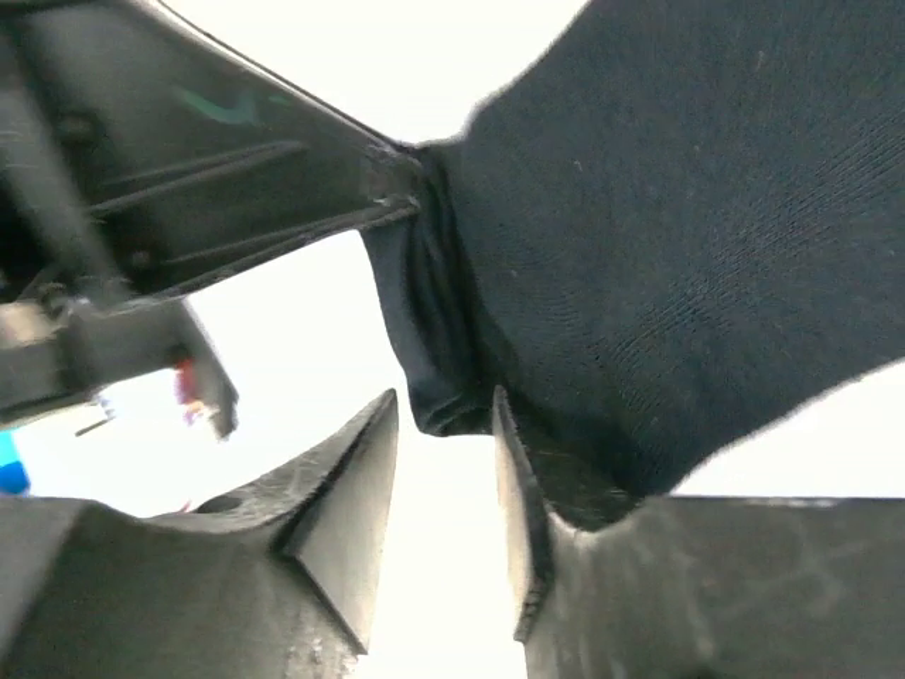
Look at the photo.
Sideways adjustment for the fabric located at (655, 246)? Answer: The TCP must translate sideways to align with the fabric located at (655, 246), by 4.3 cm to the right.
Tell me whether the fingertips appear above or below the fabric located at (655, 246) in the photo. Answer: The fingertips appear below the fabric located at (655, 246) in the photo.
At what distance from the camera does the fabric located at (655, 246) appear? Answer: The camera sees the fabric located at (655, 246) at a depth of 11.0 cm.
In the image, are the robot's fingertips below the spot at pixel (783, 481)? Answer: No.
